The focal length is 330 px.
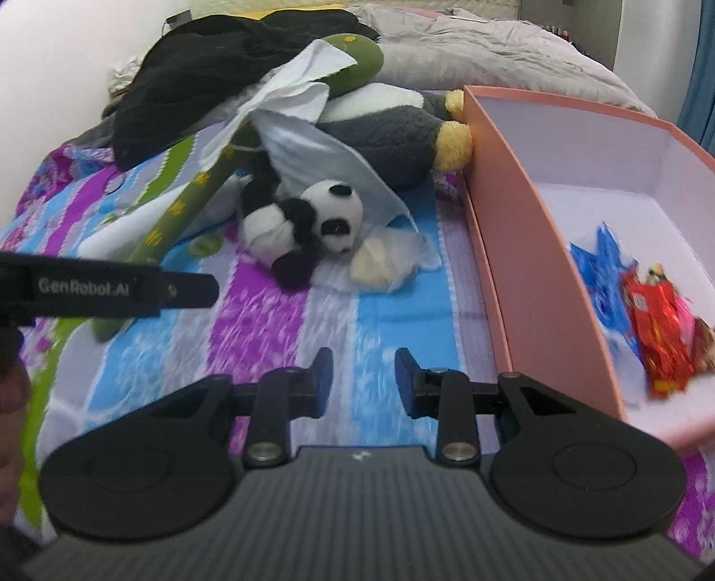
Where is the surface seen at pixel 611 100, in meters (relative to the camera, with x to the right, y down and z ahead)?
(0.556, -0.396, 0.507)

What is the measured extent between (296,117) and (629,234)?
37.8cm

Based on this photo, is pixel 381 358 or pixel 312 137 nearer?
pixel 381 358

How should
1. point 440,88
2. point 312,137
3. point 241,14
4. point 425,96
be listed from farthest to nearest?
1. point 241,14
2. point 440,88
3. point 425,96
4. point 312,137

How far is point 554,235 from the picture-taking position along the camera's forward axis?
0.13 m

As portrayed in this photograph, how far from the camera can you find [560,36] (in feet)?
4.20

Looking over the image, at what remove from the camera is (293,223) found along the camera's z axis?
0.27 metres

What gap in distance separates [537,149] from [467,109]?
107 millimetres

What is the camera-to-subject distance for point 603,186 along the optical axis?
0.34 meters

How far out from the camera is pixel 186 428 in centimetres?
5.8

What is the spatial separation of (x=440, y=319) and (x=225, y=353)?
6.60 inches

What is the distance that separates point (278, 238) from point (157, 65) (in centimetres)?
55.6

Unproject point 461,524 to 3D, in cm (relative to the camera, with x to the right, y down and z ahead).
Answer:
(1.5, 3.7, 3.8)

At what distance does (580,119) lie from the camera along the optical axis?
28.8 centimetres

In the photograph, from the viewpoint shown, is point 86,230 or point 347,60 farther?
point 86,230

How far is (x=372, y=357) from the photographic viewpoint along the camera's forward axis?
0.23 metres

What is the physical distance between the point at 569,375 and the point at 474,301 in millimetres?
144

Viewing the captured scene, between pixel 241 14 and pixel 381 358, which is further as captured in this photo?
pixel 241 14

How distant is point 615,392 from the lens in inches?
3.04

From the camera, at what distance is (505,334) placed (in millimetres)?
197

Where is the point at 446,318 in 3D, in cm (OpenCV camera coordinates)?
(6.3, 3.2, 24.5)

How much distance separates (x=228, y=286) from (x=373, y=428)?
0.18m

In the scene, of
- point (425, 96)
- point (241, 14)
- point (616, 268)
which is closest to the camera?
point (616, 268)
